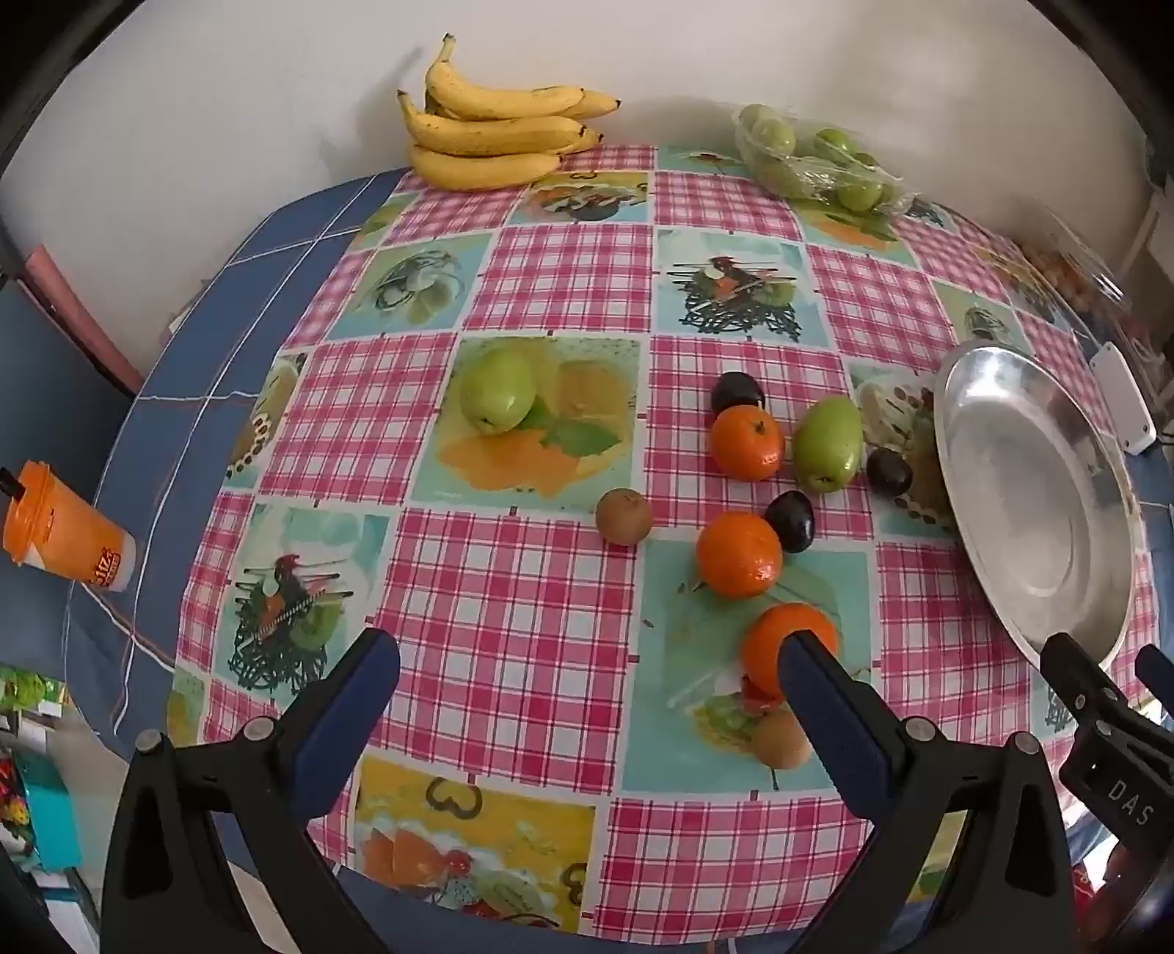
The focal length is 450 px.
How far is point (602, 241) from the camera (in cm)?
29.6
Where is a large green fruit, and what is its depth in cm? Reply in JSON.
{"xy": [829, 439], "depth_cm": 18.4}
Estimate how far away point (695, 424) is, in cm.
22.8
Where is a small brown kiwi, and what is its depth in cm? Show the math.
Pixel: (621, 511)
Endpoints: (623, 488), (623, 545)
Span in the image = 545 - 488 = 57 px
Actual span ≈ 2.4 cm
Depth = focal length · actual span / span in the image = 450 · 2.4 / 57 = 18.9 cm
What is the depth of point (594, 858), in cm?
14.6
